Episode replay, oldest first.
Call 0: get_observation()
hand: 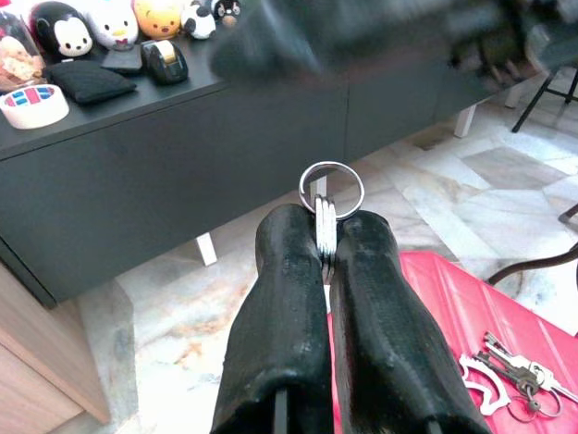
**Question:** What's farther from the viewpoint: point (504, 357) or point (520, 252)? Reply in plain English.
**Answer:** Point (520, 252) sits farther back.

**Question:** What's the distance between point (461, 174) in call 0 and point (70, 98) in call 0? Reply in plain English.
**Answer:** roughly 47.8 inches

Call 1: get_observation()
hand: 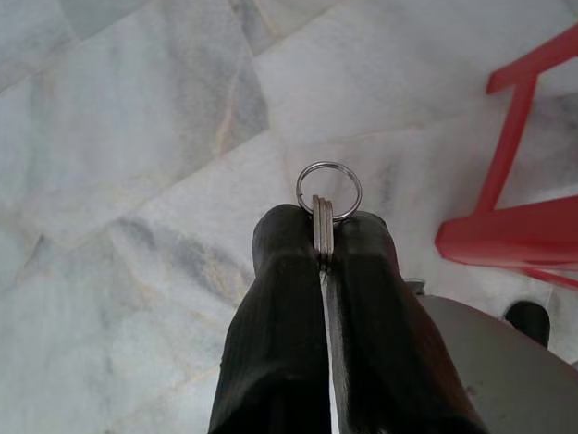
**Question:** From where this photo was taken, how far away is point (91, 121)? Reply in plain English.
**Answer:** Point (91, 121) sits about 27.7 inches away.

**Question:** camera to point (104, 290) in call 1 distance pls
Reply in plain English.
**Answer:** It's roughly 27.1 inches from the lens.

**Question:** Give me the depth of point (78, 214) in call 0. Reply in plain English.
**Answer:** Somewhere near 26.4 inches.

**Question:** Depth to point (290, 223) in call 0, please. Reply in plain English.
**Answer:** It's about 3.6 inches away.

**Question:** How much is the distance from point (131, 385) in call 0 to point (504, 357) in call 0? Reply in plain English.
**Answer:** Approximately 31.4 inches.

